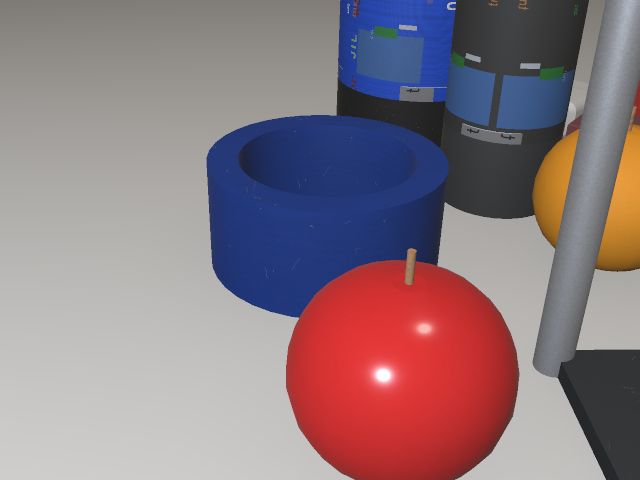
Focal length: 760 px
Nearer to camera: the point at (365, 407), or the point at (113, 330)? the point at (365, 407)
From the camera's point of view, is the point at (399, 46) or the point at (82, 476) farther away? the point at (399, 46)
Check whether the distance from the camera to the point at (487, 82) is below 20 centimeters. Yes or no? no
Is it the point at (416, 142) or the point at (515, 378) that's farther from the camera? the point at (416, 142)
distance from the point at (365, 407) to the point at (416, 142)? Answer in centimetres. Round it. 17 centimeters
Between the point at (515, 378) and the point at (113, 330), how far is it? Answer in centimetres. Round it. 16 centimeters
